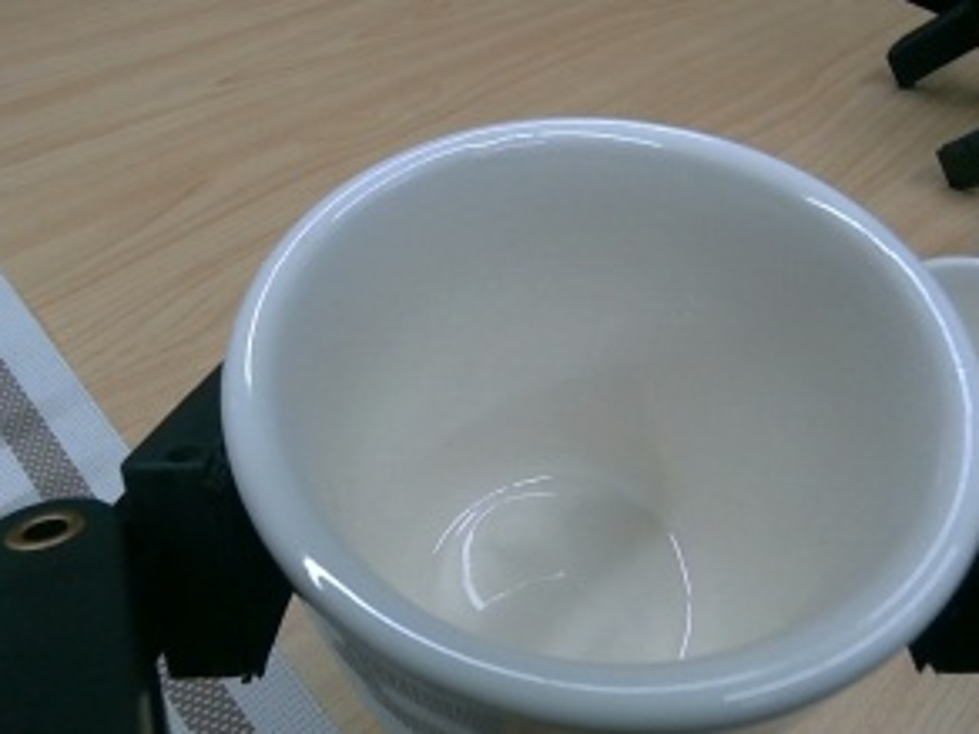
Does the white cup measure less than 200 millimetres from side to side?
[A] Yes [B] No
[A]
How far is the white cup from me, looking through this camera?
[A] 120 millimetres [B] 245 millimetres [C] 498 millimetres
[A]
